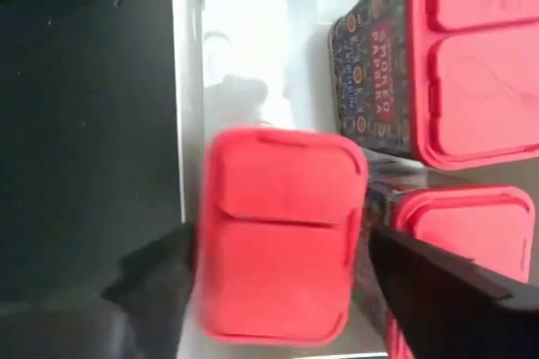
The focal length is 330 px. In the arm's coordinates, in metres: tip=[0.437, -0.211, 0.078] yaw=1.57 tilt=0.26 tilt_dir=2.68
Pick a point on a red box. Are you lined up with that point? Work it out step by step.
Red box: at (276, 234)
Spot straight below the gripper: (283, 236)
Error right in the image ≈ -0.004 m
Error up in the image ≈ 0.005 m
Image right, in the arm's axes = (cos(yaw), sin(yaw)) = (cos(1.57), sin(1.57)) = (0.001, 1.000)
Image up, in the arm's axes = (-sin(yaw), cos(yaw)) = (-1.000, 0.001)
Move = error right × image right + error up × image up = -0.004 × (0.001, 1.000) + 0.005 × (-1.000, 0.001) = (-0.005, -0.004) m
New position = tip + move = (0.437, -0.211) + (-0.005, -0.004) = (0.432, -0.215) m
Length of the move = √((-0.005)² + (-0.004)²) = 0.006 m
Lined up (within 0.02 m)? 0.006 < 0.02, so yes
